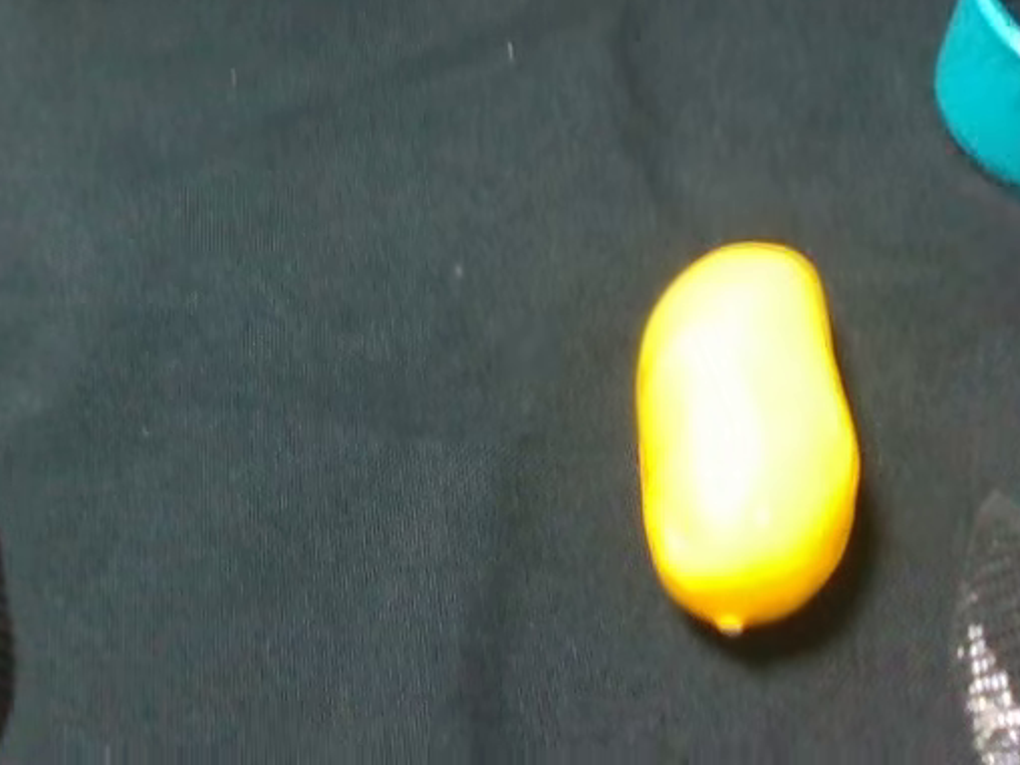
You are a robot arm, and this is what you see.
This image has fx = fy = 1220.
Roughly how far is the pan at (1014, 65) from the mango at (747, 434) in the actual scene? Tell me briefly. Approximately 16.1 cm.
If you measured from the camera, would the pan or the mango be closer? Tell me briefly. The mango, I think.
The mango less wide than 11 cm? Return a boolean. True
